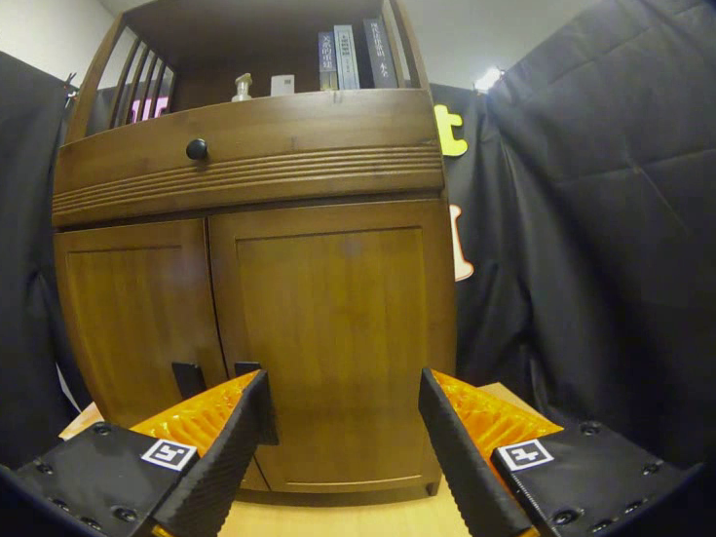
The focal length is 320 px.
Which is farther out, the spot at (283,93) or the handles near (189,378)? The spot at (283,93)
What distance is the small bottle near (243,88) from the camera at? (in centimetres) Around 49.2 centimetres
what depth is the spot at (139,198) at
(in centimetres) Around 31.1 centimetres
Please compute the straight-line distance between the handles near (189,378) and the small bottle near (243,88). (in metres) Around 0.581 metres
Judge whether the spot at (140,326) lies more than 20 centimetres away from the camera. Yes
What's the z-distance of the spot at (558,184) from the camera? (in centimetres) Around 80.1 centimetres
